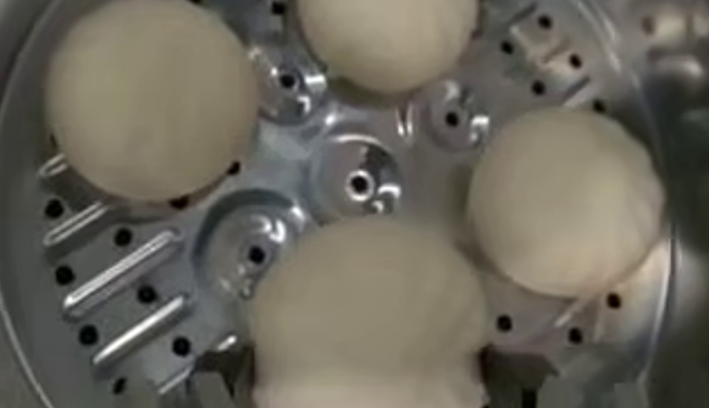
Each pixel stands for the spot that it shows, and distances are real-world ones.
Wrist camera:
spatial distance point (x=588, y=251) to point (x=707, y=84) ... 3.1 inches
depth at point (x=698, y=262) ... 10.9 inches
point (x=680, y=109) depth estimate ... 11.4 inches
